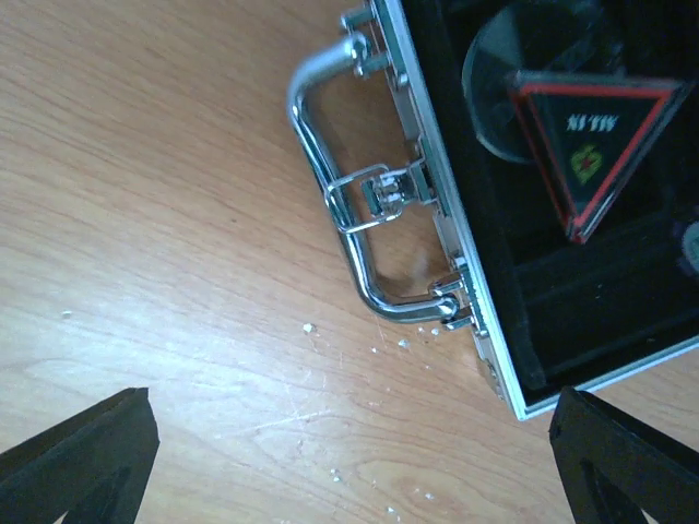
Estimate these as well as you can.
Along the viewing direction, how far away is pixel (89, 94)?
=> 15 cm.
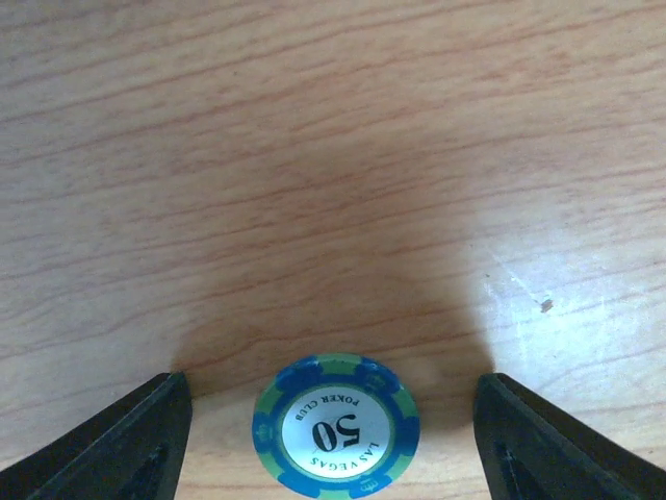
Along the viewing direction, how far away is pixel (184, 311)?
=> 9 cm.
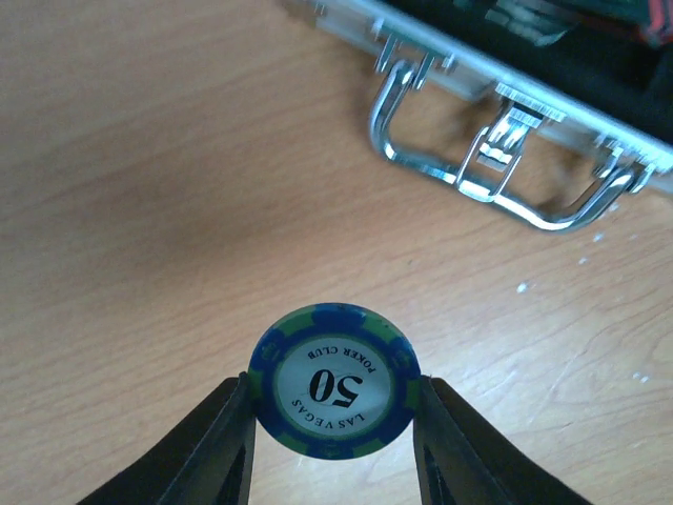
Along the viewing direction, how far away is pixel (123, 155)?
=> 17 cm.
